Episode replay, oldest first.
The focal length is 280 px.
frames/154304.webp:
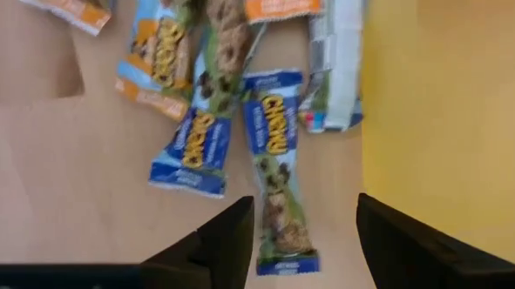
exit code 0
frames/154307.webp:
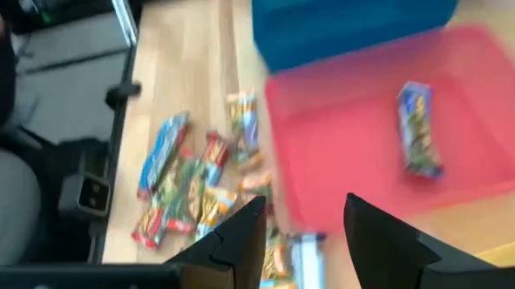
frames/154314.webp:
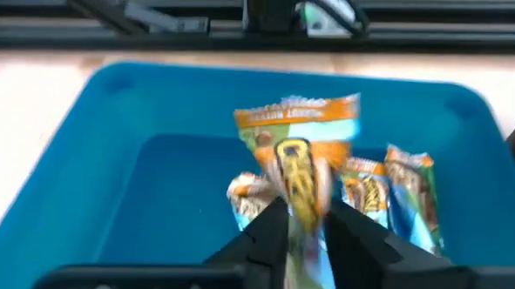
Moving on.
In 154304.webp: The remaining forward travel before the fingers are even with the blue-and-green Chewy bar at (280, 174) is 56 mm.
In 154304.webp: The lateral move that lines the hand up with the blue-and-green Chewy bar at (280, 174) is 9 mm to the left.
